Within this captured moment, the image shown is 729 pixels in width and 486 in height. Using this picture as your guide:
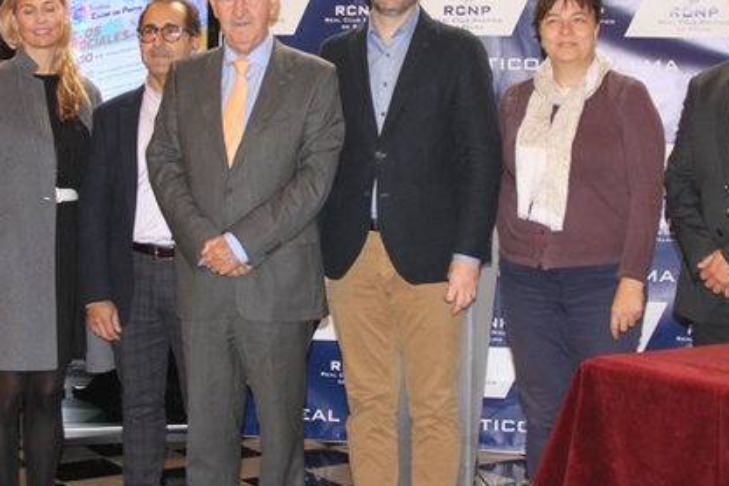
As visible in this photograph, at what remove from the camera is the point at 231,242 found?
3.07m

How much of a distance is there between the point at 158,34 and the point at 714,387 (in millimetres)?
1975

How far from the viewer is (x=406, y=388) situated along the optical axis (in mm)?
3513

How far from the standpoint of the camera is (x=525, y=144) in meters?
3.38

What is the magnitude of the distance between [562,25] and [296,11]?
152 centimetres

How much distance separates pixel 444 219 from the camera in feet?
10.6

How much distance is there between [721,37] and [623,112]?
1.17 m

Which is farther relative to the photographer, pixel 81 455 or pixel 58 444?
pixel 81 455

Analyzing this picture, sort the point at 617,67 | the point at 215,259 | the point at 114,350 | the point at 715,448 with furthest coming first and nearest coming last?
the point at 617,67 → the point at 114,350 → the point at 215,259 → the point at 715,448

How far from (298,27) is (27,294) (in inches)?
64.8

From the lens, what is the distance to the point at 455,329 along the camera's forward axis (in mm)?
3326

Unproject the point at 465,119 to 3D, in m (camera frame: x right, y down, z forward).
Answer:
(0.26, -0.32, 3.23)

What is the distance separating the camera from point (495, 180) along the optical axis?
3249 mm

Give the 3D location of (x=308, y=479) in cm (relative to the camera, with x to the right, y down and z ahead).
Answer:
(-19, 81, 447)

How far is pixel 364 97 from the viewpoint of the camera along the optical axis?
326 centimetres

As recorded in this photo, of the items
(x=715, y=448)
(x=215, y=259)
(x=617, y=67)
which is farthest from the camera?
(x=617, y=67)

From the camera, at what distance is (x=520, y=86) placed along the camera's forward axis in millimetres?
3562

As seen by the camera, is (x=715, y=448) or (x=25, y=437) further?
(x=25, y=437)

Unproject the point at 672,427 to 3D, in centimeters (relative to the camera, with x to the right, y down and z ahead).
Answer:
(59, 35, 243)

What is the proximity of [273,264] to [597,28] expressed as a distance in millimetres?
1072

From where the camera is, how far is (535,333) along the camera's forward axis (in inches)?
133

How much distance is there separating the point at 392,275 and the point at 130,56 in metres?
2.57
